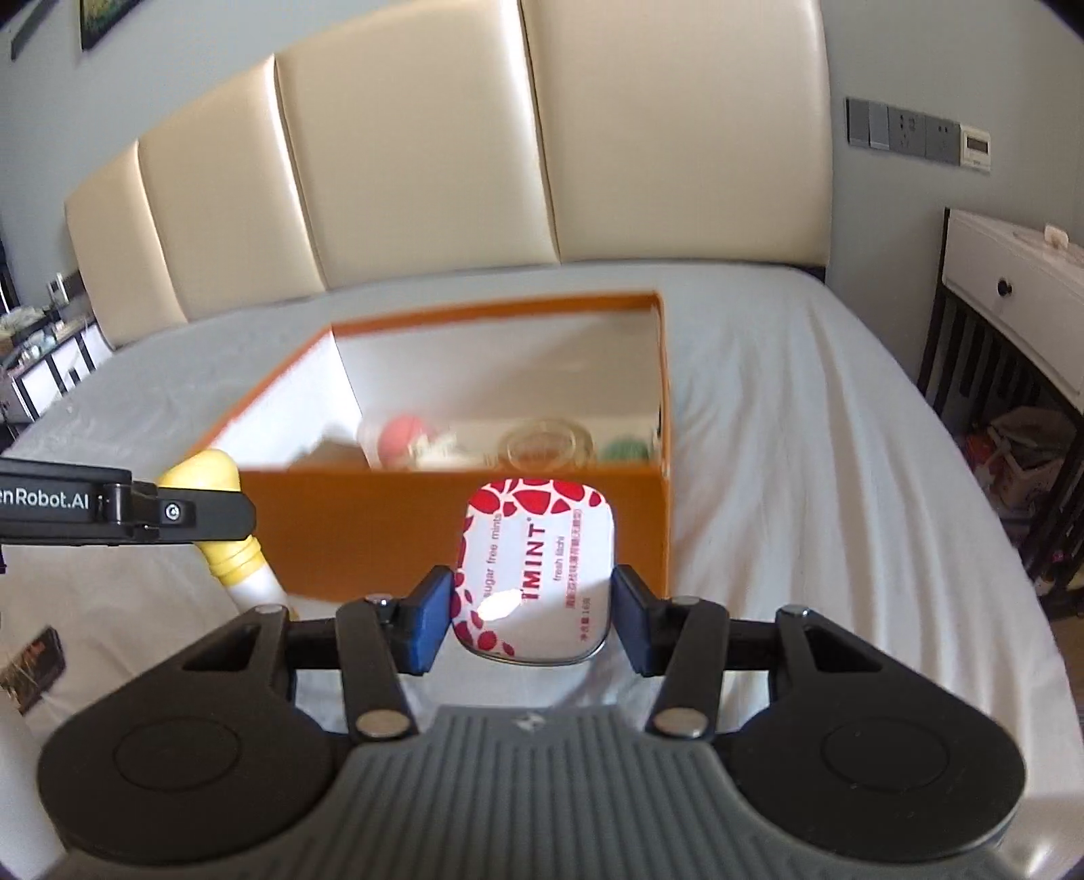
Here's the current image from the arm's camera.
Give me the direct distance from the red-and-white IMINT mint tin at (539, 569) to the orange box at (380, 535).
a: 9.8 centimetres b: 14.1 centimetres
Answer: b
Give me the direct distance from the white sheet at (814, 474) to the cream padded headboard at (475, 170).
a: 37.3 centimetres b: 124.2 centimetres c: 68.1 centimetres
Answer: c
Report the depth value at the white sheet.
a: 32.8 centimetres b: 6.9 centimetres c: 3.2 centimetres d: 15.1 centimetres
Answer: a
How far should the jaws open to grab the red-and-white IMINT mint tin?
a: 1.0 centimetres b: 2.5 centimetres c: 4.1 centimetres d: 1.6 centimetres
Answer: c
